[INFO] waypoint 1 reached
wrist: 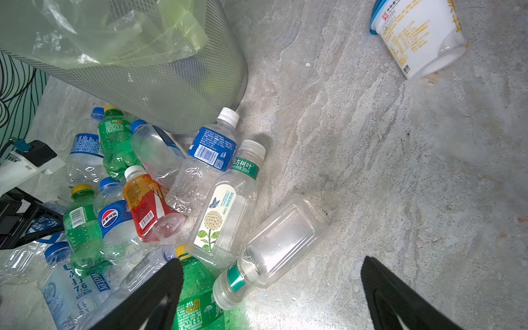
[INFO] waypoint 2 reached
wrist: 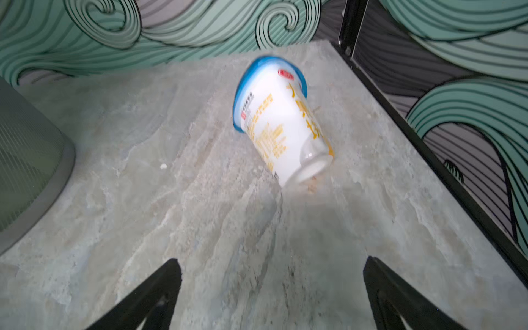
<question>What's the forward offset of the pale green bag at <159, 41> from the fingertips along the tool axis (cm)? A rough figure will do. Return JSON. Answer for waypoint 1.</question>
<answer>{"result_cm": 16}</answer>
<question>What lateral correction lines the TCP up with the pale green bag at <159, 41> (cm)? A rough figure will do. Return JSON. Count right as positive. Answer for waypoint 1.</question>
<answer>{"right_cm": -11}</answer>
